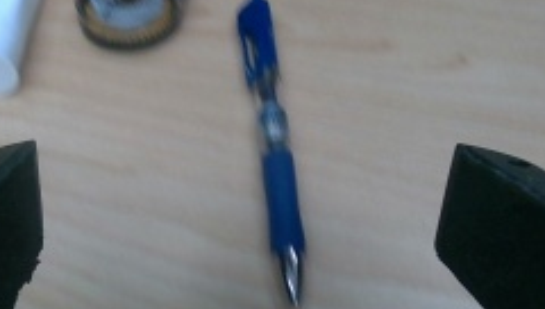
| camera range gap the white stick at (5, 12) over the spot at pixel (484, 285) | 10.0 cm |
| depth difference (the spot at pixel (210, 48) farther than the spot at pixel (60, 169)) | 4.3 cm |
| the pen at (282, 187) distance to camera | 17.3 cm |
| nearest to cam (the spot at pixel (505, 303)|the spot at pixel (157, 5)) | The spot at pixel (505, 303) |
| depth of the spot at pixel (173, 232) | 16.9 cm |
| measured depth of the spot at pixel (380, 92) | 21.6 cm |
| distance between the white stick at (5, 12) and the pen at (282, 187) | 13.5 cm |
